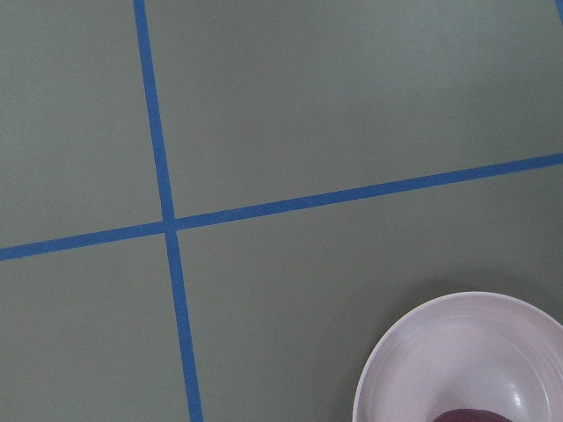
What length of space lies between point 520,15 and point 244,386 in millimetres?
432

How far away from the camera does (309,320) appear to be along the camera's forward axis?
34.3cm

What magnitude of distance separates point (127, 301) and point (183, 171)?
0.119 meters

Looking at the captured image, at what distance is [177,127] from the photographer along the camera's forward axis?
366 millimetres

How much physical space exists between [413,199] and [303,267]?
0.379ft

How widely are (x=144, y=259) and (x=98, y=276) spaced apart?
0.040m

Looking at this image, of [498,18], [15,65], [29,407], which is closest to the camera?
[29,407]

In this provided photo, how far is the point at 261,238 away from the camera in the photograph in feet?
1.157

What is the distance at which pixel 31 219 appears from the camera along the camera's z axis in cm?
34.8

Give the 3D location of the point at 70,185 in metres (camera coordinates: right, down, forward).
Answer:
(-0.182, -0.023, 0.353)

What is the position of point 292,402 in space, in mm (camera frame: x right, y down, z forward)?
(9, 154, 332)

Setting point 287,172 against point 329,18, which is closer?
point 287,172

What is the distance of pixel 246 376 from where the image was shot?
0.334 meters

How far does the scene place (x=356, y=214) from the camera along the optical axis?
359 millimetres

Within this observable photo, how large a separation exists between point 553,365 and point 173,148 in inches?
14.49

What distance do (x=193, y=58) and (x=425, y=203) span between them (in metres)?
0.248

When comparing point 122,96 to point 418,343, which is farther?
point 122,96

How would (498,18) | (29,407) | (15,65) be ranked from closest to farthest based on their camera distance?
(29,407), (15,65), (498,18)

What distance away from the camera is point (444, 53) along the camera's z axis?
38.7cm

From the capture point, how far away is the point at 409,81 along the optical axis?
38.1 centimetres

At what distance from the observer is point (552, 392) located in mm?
332

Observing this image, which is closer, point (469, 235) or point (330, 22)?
point (469, 235)

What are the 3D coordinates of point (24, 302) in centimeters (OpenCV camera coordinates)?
(-21.3, 7.5, 33.6)
